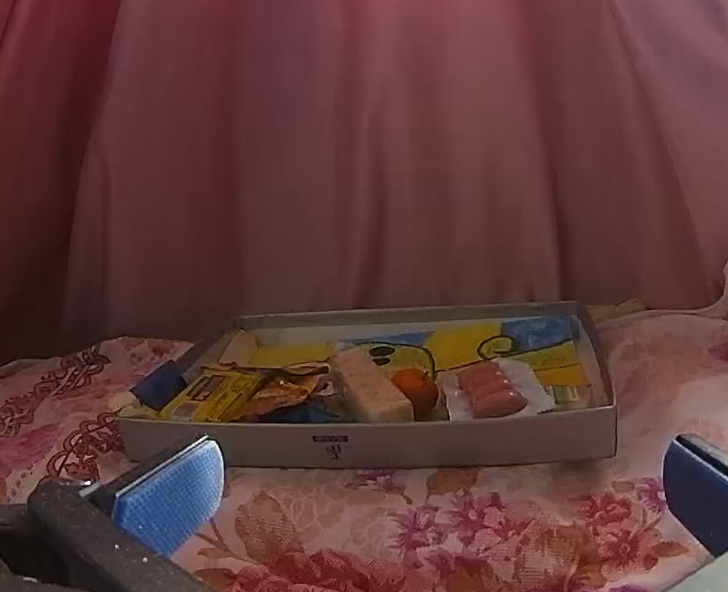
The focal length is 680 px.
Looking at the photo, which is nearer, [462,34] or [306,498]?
[306,498]

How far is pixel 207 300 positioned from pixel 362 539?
19.27 inches

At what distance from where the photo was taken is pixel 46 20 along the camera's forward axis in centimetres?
65.8

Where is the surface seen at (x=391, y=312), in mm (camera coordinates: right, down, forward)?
(28, 16, 680)

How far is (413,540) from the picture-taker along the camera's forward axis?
38.6cm

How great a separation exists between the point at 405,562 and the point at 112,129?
0.56m

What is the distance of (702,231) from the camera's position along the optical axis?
59.7cm

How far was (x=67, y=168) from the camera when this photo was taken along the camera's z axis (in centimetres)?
76.8

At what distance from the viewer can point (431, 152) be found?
2.477 ft

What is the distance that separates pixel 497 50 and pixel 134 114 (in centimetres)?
40.8

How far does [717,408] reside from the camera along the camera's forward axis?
1.401ft

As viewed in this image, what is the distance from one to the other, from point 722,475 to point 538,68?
0.70 m

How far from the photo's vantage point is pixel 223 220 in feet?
2.67

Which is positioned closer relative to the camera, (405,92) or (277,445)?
(277,445)

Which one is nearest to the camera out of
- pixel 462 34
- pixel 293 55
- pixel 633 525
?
pixel 633 525

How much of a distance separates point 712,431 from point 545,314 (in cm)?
26.0

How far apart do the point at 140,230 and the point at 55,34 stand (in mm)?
251

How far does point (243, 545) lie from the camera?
1.336 feet

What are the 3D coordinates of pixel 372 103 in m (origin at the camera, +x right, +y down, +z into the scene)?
(0.007, -0.216, 0.746)

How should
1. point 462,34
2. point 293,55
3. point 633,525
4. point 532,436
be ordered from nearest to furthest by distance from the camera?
point 633,525 → point 532,436 → point 462,34 → point 293,55

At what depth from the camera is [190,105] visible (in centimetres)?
74.6

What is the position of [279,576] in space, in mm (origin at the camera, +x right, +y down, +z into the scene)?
(-54, 170, 387)

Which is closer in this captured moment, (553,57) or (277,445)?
(277,445)
